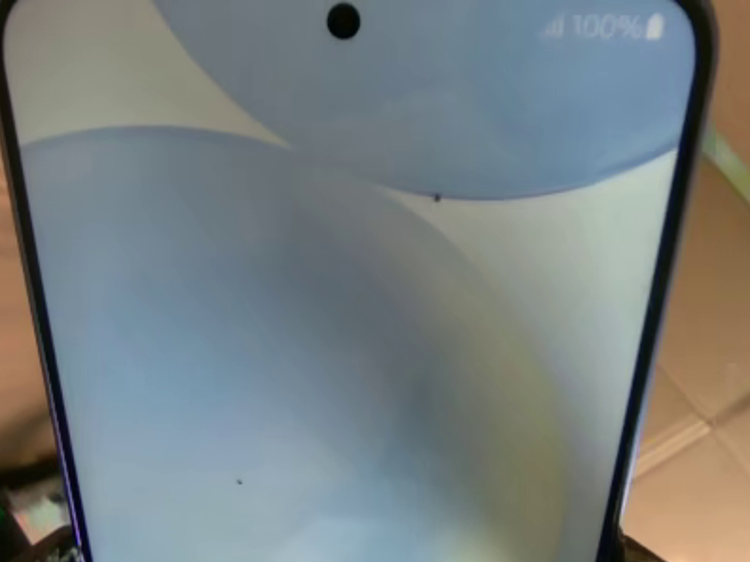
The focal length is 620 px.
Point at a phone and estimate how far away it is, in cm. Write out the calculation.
Location: (349, 190)
Edges: (40, 340), (656, 340)
Size in pixels = 656 - 40 = 616 px
True size ≈ 7.3 cm
Distance from the camera = focal length × true size / size in pixels = 620 × 7.3 / 616 = 7.3 cm
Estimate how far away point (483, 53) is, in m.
0.061
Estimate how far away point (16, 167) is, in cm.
6.8
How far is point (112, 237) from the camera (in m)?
0.070
